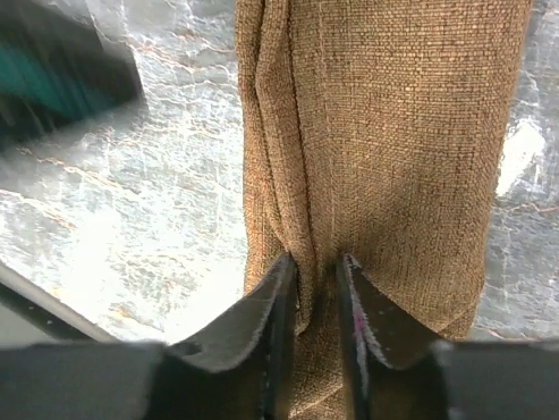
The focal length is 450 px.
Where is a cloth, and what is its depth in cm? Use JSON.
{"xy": [381, 35], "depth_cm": 12.5}
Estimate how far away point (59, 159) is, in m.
0.184
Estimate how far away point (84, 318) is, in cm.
21.1
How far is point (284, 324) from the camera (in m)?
0.097
